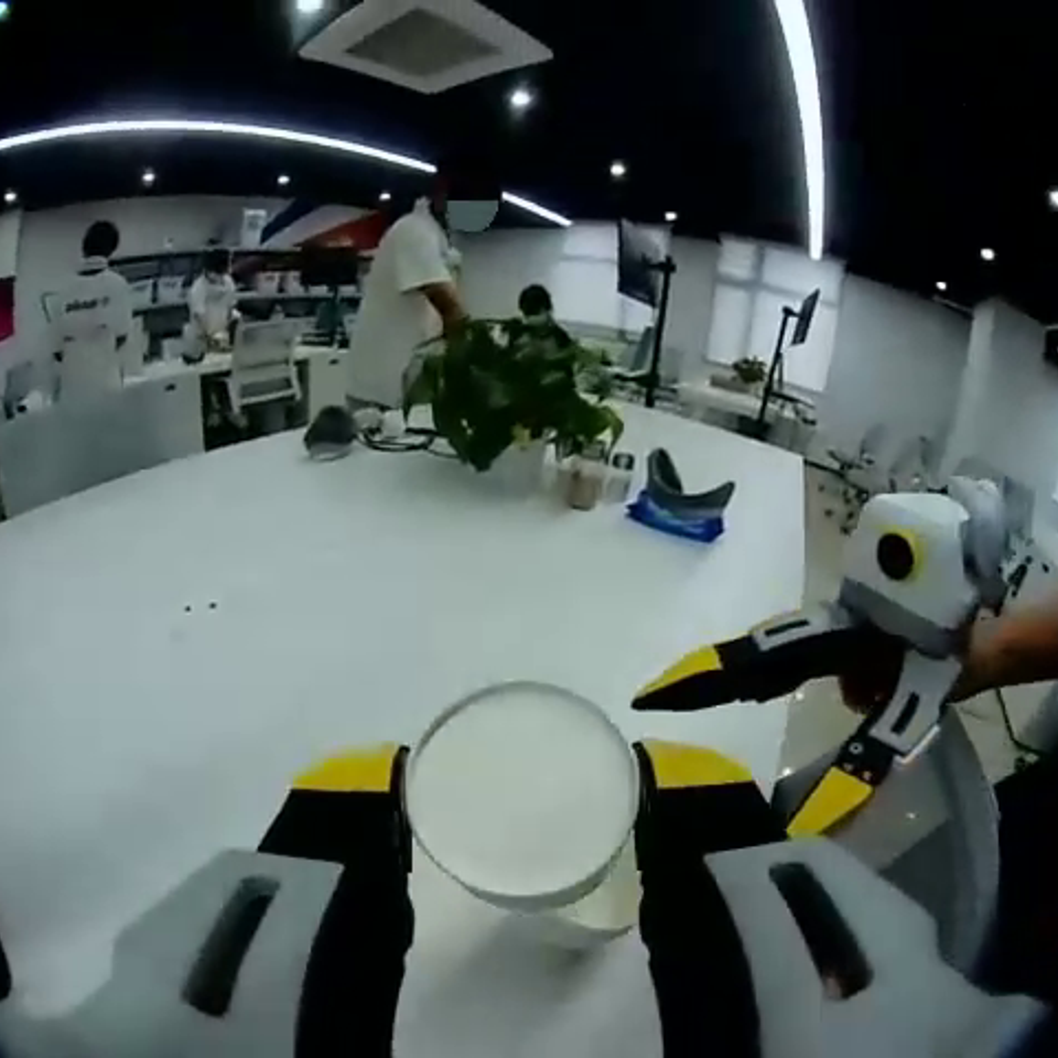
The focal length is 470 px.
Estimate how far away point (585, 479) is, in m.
0.841
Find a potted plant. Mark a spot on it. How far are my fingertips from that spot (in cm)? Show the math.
Where the fingertips would meet: pixel (506, 707), depth ≈ 12.4 cm
Potted plant: pixel (508, 384), depth ≈ 73.7 cm
Forward = object depth - fingertip depth = 73.7 - 12.4 = 61.3 cm
Right of the fingertips ≈ -1.0 cm
Down from the fingertips ≈ -28.4 cm
Distance = sqrt(forward^2 + right^2 + down^2) = sqrt(61.3^2 + (-1.0)^2 + (-28.4)^2) = 67.6 cm
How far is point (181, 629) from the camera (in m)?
0.417
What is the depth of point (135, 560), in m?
0.507
